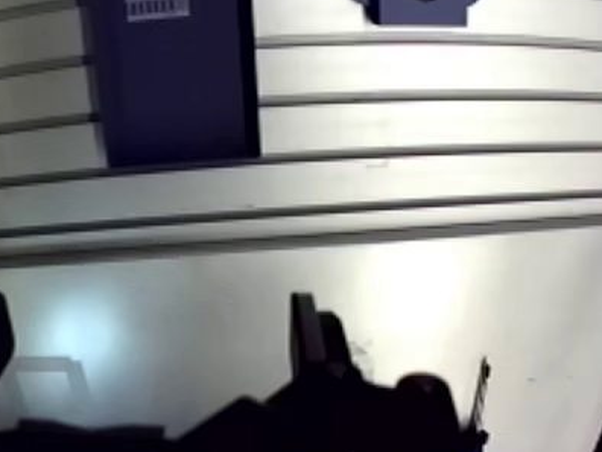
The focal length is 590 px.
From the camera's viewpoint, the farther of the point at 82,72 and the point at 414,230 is the point at 414,230.
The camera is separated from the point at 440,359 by 59 cm.
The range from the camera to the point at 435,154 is 51 cm.
